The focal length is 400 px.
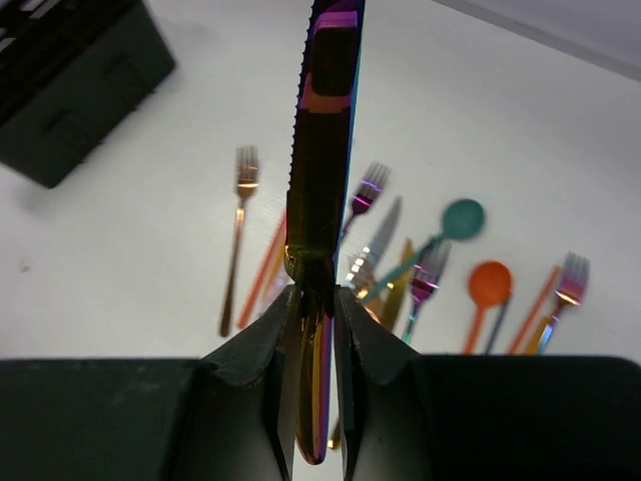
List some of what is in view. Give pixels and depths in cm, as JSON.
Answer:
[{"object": "iridescent purple-gold knife", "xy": [323, 130], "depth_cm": 11.9}, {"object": "black container", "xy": [80, 90], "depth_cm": 41.9}]

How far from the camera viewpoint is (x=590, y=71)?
0.46 meters

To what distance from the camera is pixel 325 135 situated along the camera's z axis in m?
0.12

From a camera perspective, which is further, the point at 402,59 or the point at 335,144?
the point at 402,59

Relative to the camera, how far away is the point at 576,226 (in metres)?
0.41

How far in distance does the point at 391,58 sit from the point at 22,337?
528 millimetres

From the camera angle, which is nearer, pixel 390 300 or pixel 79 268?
pixel 390 300

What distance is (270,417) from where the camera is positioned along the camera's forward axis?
0.06m

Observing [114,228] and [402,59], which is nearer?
[114,228]

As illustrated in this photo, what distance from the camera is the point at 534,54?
0.47 m

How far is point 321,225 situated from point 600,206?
410 mm

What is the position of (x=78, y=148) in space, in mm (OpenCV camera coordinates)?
(-282, -107, 463)

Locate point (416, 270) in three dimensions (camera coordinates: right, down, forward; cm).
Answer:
(10.1, 3.2, 40.4)

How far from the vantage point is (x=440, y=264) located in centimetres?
40.4

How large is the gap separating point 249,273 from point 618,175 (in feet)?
1.34

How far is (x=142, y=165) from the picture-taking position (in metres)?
0.47

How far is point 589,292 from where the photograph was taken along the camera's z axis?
385mm

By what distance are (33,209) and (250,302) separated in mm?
292
